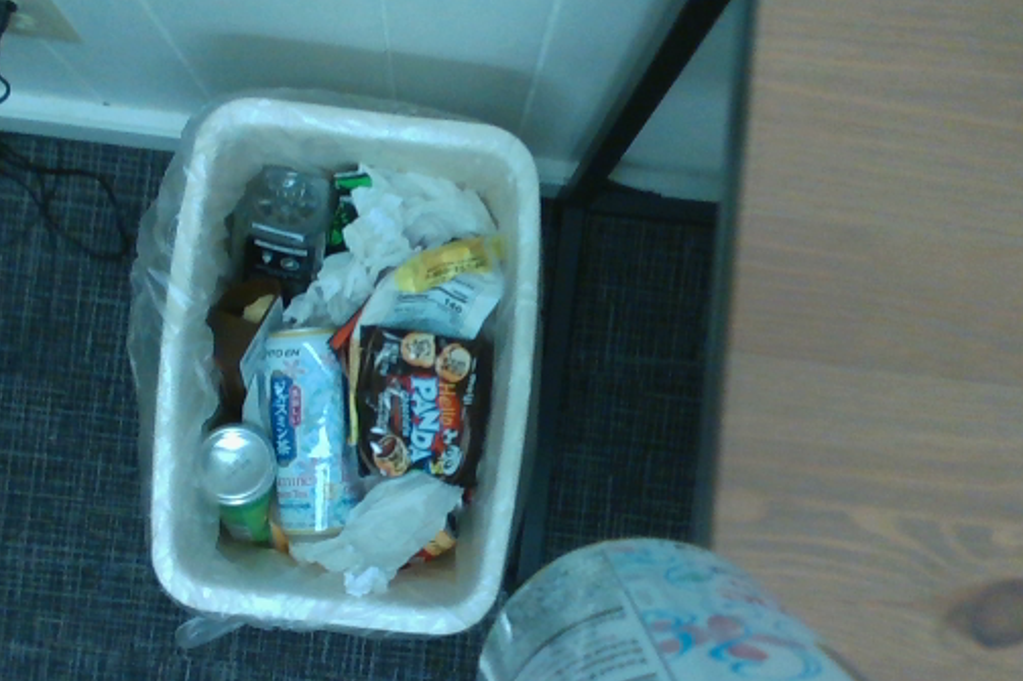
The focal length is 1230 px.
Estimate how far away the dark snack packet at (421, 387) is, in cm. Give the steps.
Physical span ≈ 9.0 cm
Edges: (411, 468), (428, 333)
Span in pixels = √((428 − 411)² + (468 − 333)²) = 136 px
Depth = focal length × physical span ÷ span in pixels = 1230 × 9.0 ÷ 136 = 81.4 cm
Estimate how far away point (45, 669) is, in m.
1.161
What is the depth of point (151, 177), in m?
1.173
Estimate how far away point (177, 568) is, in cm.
74.4
